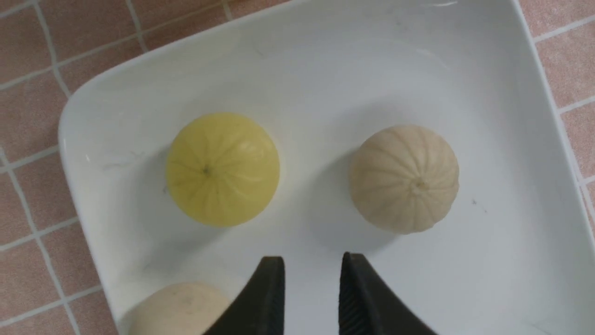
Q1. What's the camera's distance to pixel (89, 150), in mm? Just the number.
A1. 214

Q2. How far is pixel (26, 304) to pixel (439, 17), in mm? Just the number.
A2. 270

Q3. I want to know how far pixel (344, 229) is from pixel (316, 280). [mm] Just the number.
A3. 32

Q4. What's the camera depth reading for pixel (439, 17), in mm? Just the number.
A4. 216

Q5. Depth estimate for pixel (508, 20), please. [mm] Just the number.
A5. 225

